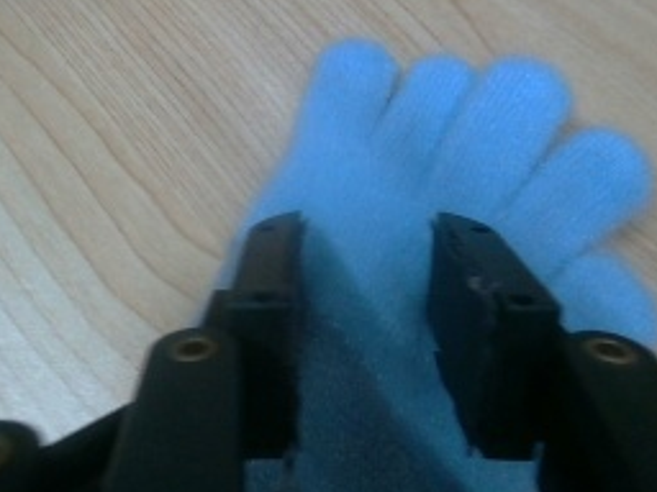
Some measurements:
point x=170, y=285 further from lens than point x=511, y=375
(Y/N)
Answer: Y
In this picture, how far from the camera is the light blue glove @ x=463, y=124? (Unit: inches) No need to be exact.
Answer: That's 4 inches.
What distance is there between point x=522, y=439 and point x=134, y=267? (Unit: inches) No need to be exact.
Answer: Just about 3 inches.
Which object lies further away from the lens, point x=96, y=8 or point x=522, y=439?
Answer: Point x=96, y=8 lies farther out.
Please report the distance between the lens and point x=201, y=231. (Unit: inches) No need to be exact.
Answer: It's roughly 5 inches from the lens.
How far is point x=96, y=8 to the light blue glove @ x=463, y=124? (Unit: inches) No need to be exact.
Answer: Best guess: 4 inches.
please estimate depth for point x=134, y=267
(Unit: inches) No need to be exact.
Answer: That's 5 inches.
